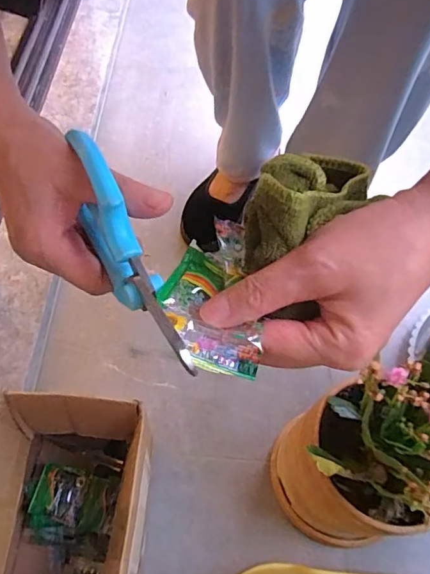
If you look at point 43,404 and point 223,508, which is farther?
point 223,508

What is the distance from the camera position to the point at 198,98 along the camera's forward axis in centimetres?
88.3

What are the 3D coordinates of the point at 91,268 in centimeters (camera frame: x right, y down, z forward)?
(-7.2, -1.0, 25.8)

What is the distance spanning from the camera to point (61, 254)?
0.25 metres

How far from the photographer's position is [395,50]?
0.39 meters

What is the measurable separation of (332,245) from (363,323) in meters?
0.04

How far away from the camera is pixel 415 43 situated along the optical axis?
38.4cm

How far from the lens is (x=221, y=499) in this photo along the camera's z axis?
0.53m

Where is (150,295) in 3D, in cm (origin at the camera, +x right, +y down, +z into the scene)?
(-3.2, 0.4, 22.5)

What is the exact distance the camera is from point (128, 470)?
16.62 inches

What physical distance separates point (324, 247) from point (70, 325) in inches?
19.53

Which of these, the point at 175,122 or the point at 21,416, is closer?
the point at 21,416

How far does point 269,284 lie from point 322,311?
0.03 meters

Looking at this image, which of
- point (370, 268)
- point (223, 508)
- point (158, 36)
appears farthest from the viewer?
point (158, 36)

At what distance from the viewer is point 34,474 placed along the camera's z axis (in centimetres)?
50.9

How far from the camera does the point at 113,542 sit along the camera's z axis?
1.323 feet

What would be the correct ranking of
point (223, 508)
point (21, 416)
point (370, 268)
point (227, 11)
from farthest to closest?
1. point (223, 508)
2. point (21, 416)
3. point (227, 11)
4. point (370, 268)

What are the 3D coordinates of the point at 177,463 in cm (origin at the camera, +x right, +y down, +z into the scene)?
(-4.6, 21.4, 54.8)

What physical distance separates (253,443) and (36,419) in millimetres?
262

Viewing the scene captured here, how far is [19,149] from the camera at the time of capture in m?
0.24

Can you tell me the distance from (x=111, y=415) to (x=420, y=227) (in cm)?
34.9

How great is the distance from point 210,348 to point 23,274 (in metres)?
0.50
